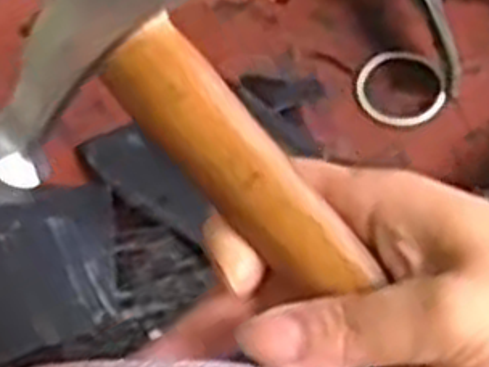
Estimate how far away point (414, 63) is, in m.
0.569
